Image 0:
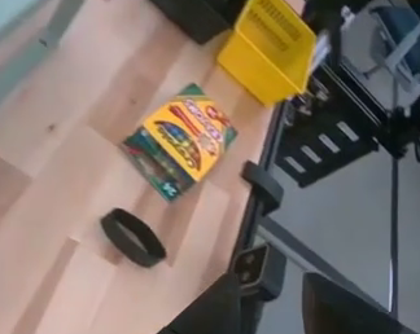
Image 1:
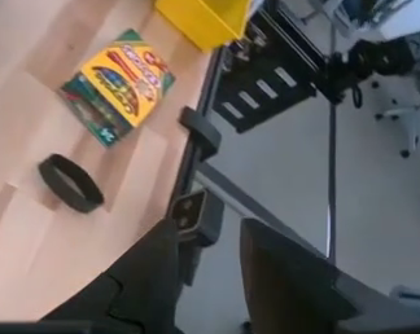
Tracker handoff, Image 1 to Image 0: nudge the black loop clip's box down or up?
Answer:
Down.
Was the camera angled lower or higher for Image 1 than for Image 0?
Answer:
Lower.
